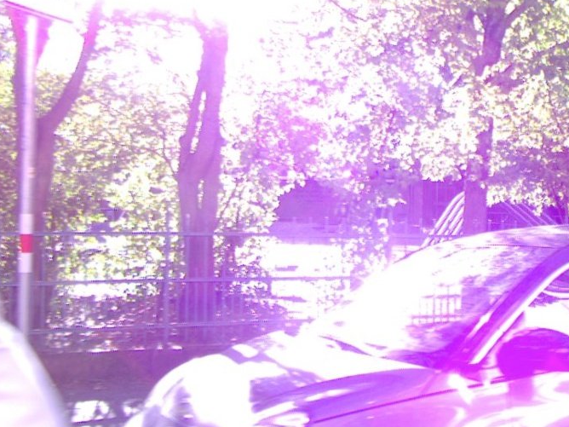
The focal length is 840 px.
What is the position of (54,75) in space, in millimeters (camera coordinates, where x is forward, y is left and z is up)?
(8669, 2271, 1332)

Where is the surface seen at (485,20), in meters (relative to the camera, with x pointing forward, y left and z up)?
(9.24, -2.27, 2.09)

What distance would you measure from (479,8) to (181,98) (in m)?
3.59

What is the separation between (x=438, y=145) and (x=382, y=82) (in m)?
0.95

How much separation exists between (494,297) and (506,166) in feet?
19.1

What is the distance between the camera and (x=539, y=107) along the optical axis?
10.7 metres

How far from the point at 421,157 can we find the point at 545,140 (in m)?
1.49

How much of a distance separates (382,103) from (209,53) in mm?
1774

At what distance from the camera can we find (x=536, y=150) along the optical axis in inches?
322

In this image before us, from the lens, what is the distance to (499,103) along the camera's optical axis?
7.95 metres

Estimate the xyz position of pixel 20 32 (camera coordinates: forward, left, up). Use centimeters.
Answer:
(695, 208, 139)

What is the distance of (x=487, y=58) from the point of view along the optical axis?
9.25 meters

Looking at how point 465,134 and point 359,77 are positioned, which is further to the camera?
point 359,77

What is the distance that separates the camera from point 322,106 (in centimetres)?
1026

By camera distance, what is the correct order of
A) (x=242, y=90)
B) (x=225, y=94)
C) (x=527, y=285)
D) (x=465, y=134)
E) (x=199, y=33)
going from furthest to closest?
1. (x=242, y=90)
2. (x=225, y=94)
3. (x=465, y=134)
4. (x=199, y=33)
5. (x=527, y=285)

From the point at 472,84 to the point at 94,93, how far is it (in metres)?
4.04

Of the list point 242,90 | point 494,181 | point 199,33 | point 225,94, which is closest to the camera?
point 199,33

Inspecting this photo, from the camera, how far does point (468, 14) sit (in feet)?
30.0

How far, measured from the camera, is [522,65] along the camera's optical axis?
27.2ft

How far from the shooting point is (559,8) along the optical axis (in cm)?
1044

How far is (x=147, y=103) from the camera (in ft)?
28.2

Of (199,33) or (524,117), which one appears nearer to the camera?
(199,33)

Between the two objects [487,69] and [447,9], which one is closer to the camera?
[447,9]
